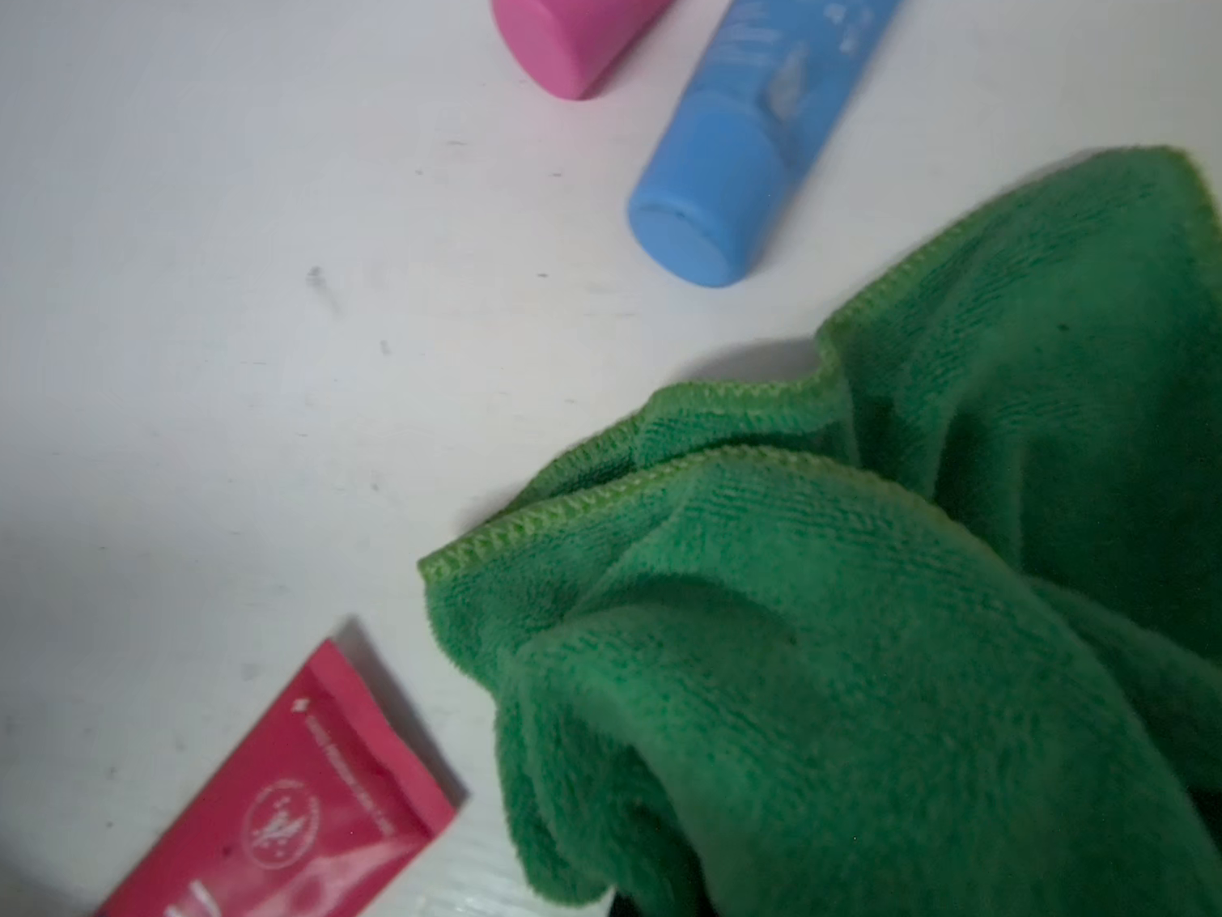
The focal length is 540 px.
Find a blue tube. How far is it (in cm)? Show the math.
Location: (767, 95)
Edge pixels: (701, 60), (831, 129)
Apparent size = √((831 - 701)² + (129 - 60)²) = 147 px
Real size ≈ 3.1 cm
Depth = focal length · real size / apparent size = 540 · 3.1 / 147 = 11.4 cm
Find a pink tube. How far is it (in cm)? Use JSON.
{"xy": [573, 3], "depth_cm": 12.4}
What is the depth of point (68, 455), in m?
0.15
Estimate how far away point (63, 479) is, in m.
0.15
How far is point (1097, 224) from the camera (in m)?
0.10
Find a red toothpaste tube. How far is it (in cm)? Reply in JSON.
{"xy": [320, 809], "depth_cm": 11.4}
